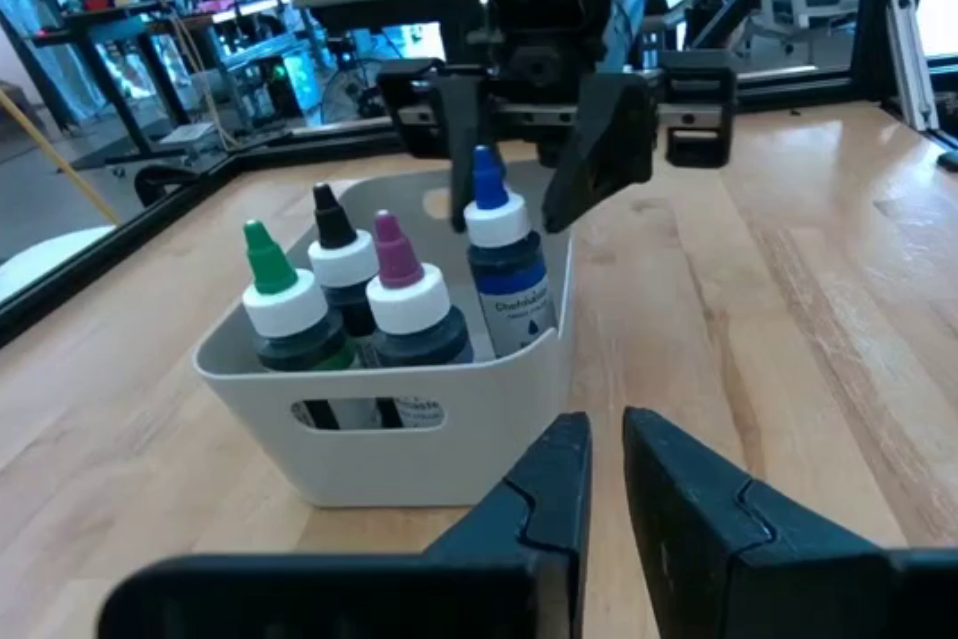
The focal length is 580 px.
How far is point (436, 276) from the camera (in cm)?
21.0
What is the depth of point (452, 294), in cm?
38.8
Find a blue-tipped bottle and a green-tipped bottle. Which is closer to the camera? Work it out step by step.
Blue-tipped bottle: at (504, 253), depth ~ 25.6 cm
Green-tipped bottle: at (301, 344), depth ~ 21.8 cm
Compare the depths: 21.8 < 25.6
Closer to the camera: green-tipped bottle
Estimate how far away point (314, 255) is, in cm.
23.9
